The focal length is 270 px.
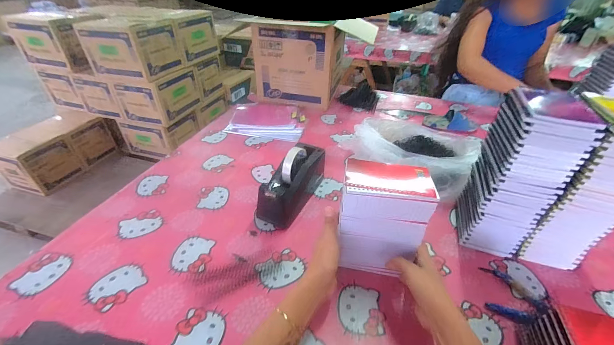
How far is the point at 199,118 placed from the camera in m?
2.317

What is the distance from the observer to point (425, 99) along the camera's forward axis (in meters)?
1.176

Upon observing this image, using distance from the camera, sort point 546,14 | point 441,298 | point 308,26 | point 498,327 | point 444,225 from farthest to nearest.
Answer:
point 546,14, point 308,26, point 444,225, point 498,327, point 441,298

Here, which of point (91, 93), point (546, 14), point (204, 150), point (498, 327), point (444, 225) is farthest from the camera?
point (91, 93)

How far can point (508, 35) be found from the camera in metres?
1.112

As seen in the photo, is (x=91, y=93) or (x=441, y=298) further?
(x=91, y=93)

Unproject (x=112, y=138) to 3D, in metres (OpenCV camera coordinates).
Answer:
(-1.558, -0.272, 2.167)

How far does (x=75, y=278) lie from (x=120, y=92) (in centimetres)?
183.1

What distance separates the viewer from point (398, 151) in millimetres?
663

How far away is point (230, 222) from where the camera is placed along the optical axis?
583mm

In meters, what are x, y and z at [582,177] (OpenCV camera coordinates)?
(0.414, 0.007, 0.407)

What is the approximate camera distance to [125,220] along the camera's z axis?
58.0 cm

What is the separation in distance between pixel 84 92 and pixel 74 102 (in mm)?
197

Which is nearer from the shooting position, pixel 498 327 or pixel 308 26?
pixel 498 327

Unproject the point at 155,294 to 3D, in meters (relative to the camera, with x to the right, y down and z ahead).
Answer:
(-0.253, 0.203, 0.451)

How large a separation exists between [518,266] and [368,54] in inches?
75.67

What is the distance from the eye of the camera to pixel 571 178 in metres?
0.413

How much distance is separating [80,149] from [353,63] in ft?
7.041

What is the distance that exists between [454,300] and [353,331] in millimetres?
191

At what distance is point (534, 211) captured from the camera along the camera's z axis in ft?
1.516

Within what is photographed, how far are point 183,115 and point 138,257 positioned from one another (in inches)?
71.75

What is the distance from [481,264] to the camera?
513mm
